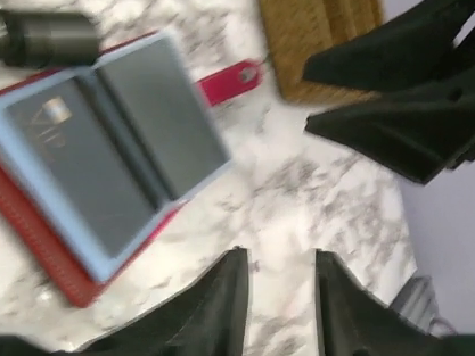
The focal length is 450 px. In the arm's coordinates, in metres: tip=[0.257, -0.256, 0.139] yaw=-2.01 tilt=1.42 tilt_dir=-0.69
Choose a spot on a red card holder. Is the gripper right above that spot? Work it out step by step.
Red card holder: pixel (222, 85)
Spot straight below the gripper: (52, 298)
Gap right in the picture ≈ 0.077 m
Gap up in the picture ≈ 0.167 m
Picture right, in the arm's axes = (cos(yaw), sin(yaw)) = (cos(-2.01), sin(-2.01)) = (-0.425, -0.905)
Picture up, in the arm's axes = (-sin(yaw), cos(yaw)) = (0.905, -0.425)
Move = gap right · picture right + gap up · picture up = 0.077 · (-0.425, -0.905) + 0.167 · (0.905, -0.425) = (0.118, -0.141) m
Goal = tip + move = (0.257, -0.256) + (0.118, -0.141) = (0.375, -0.397) m
Length of the move = √(0.118² + (-0.141)²) = 0.184 m
Lined up (within 0.02 m)? 0.184 ≥ 0.02, so no
